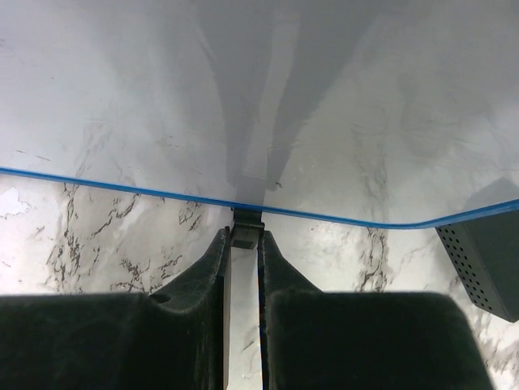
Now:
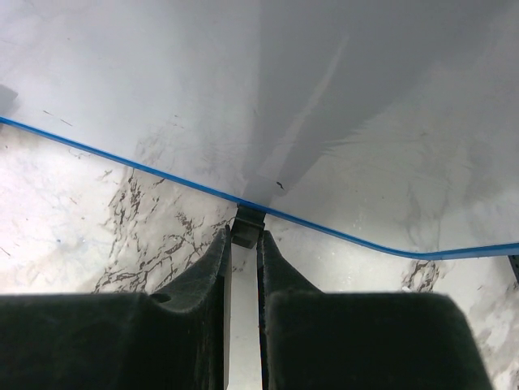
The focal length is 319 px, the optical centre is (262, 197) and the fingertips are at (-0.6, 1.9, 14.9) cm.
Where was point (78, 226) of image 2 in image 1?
[14, 289]
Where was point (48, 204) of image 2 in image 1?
out of view
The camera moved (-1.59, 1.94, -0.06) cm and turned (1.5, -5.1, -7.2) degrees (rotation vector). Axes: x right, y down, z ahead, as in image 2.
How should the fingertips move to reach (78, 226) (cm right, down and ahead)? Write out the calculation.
Same point in image 1: (14, 289)
Lens distortion: small
With the camera's turn undone = (14, 289) rotated by (-1.5, 5.1, 7.2) degrees = (46, 264)
Parallax in y = 264 - 226 = 38 px
Pixels from centre = 264 - 197 = 67 px
Depth = (focal length · move down - pixels from centre · move ahead) / parallax = (319 · 1.94 - 67 · (-0.06)) / 38 = (618.86 - (-4.02)) / 38 = 622.88 / 38 = 16.4 cm
Right of the camera = (x - centre x) · depth / focal length = (78 - 262) · 16.4 / 319 = -9.5 cm
Down from the camera = (y - centre y) · depth / focal length = (226 - 197) · 16.4 / 319 = 1.5 cm
Offset = (right, down, depth) - fingertips = (-9.5, 1.5, 16.4) - (-0.6, 1.9, 14.9) = (-8.9, -0.4, 1.5) cm
Is that point where the fingertips would close? no
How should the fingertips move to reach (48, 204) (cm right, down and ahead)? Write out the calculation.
Same point in image 1: out of view, so can't triangulate
Estimated depth ≈ 16.0 cm
Right of the camera ≈ -10.9 cm
Down from the camera ≈ 0.4 cm
Offset = (right, down, depth) - fingertips = (-10.9, 0.4, 16.0) - (-0.6, 1.9, 14.9) = (-10.3, -1.5, 1.1) cm
Is that point where the fingertips would close? no
